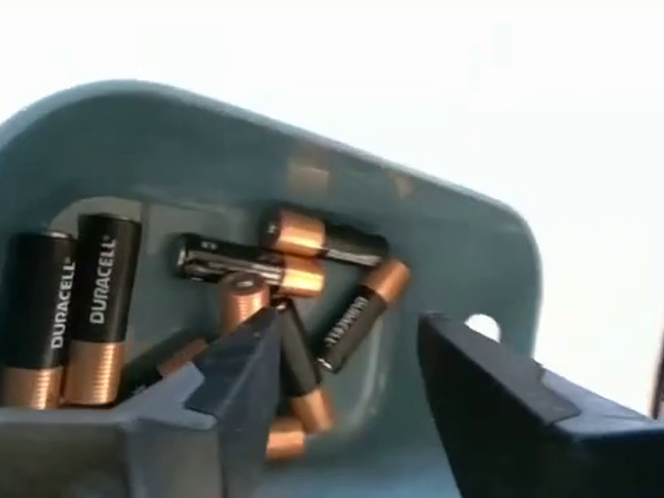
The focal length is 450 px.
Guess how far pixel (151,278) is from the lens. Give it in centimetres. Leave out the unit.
12.7
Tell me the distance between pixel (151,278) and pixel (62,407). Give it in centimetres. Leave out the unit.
4.0
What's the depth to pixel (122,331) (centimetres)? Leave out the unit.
11.3
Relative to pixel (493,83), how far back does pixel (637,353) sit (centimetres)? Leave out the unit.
14.2
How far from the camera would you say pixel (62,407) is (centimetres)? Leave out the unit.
10.6
